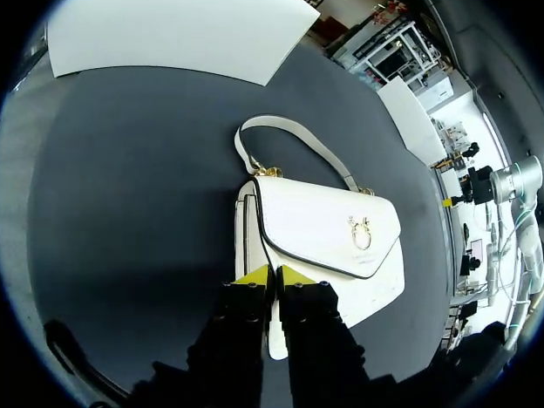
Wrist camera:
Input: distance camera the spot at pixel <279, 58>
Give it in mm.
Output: 186 millimeters.
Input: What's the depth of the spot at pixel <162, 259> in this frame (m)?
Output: 0.129 meters.
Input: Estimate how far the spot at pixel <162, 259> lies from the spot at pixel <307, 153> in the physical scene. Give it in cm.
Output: 21.6 centimeters.
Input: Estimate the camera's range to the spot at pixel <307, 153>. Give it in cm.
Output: 24.6 centimeters.
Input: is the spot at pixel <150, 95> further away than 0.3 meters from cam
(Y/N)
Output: N.
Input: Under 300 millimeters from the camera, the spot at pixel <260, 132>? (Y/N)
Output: Y.
